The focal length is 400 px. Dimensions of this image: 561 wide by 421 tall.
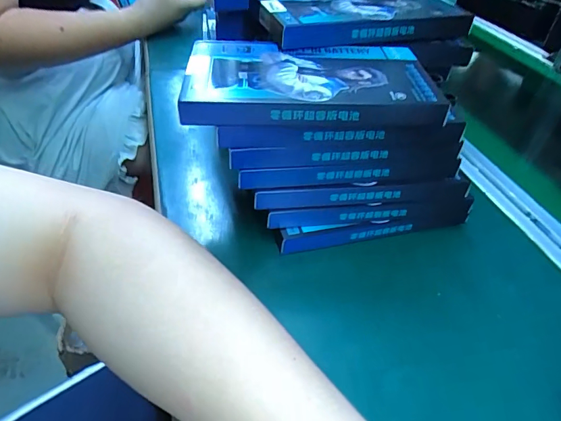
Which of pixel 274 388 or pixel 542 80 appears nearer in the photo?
pixel 274 388

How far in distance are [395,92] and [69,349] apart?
62.1 cm

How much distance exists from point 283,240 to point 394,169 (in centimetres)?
9.7

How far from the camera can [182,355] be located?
18.1 cm

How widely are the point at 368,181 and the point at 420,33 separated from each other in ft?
0.441

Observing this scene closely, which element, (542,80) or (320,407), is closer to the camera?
(320,407)

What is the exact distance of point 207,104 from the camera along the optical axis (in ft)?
0.771

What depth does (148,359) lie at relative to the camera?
19.2 cm

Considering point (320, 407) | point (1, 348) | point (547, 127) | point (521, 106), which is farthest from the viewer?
point (1, 348)

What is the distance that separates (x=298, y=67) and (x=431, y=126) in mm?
98

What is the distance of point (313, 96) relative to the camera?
244 mm

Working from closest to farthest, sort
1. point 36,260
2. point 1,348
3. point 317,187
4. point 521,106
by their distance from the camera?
point 36,260 → point 317,187 → point 521,106 → point 1,348

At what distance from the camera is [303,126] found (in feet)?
0.821

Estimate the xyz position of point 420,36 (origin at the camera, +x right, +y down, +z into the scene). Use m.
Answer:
(0.114, -0.142, 0.325)

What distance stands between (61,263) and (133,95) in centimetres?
58.6

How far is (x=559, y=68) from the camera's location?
2.086 feet

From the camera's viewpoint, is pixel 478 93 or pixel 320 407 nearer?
pixel 320 407

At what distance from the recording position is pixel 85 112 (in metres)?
0.699

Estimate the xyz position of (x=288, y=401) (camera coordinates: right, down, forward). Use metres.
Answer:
(0.003, 0.082, 0.169)

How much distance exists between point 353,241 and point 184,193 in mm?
155

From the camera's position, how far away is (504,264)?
1.037 ft

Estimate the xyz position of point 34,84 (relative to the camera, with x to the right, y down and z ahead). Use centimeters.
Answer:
(-38.7, -19.8, 62.3)

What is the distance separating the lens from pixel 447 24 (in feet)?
1.056
